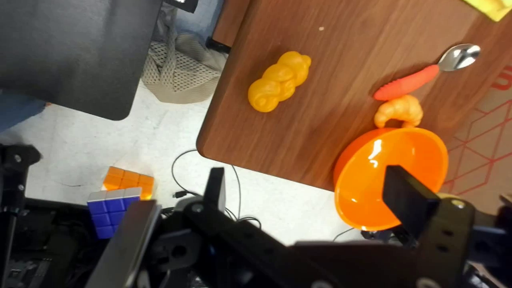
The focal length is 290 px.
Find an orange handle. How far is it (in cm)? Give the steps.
Location: (402, 86)
Endpoints: (375, 98), (438, 71)
Size in pixels = √((438 − 375)² + (98 − 71)²) = 69 px
Actual size ≈ 8.4 cm
Depth = focal length × actual size / size in pixels = 290 × 8.4 / 69 = 35.3 cm
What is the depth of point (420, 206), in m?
0.13
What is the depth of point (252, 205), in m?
1.53
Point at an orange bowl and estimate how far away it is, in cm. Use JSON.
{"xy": [408, 147], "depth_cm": 42.0}
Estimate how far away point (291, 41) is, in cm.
31.8
